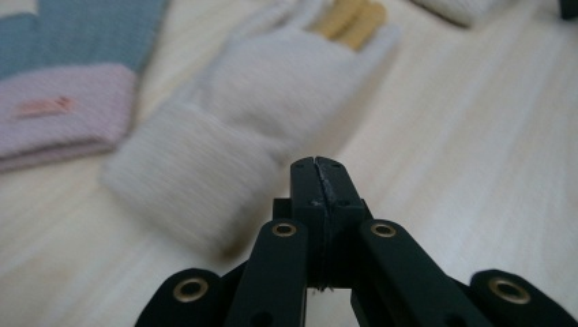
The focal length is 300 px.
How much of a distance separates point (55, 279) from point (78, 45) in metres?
0.136

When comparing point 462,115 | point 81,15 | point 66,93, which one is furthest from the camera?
point 81,15

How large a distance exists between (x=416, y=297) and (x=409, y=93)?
0.155 meters

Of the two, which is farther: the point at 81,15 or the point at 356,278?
the point at 81,15

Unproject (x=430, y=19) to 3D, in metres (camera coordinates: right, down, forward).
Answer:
(0.102, -0.104, 0.213)

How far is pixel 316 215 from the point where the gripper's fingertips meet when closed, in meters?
0.036

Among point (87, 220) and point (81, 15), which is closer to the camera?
point (87, 220)

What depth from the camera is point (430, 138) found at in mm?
166

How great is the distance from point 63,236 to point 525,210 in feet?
0.740

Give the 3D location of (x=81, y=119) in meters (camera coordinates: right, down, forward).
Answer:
(-0.103, -0.022, 0.145)

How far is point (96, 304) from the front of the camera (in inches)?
4.92

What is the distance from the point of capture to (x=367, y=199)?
0.489ft

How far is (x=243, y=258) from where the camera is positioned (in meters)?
0.135

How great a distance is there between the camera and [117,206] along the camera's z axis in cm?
14.5

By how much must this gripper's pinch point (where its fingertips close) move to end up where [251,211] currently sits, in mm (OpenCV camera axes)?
(-27, 15, 24)

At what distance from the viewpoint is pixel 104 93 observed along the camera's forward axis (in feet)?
0.507

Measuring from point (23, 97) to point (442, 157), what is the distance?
225 millimetres

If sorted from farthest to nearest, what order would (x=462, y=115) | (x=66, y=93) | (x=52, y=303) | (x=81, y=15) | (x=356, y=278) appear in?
(x=81, y=15)
(x=462, y=115)
(x=66, y=93)
(x=52, y=303)
(x=356, y=278)

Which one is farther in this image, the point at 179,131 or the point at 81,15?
the point at 81,15

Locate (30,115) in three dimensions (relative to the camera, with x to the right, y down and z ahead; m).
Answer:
(-0.129, -0.024, 0.147)

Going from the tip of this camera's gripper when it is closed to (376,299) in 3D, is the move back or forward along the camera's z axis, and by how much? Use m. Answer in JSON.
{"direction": "back", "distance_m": 0.047}

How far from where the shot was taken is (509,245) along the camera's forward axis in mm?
140

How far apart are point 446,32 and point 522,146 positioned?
3.76 inches

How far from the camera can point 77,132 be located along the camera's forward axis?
0.143 metres

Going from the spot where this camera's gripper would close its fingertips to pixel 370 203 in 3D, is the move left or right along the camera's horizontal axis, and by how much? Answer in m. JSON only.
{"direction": "right", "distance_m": 0.031}

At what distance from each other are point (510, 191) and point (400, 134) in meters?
0.063

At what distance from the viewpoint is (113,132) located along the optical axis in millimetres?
147
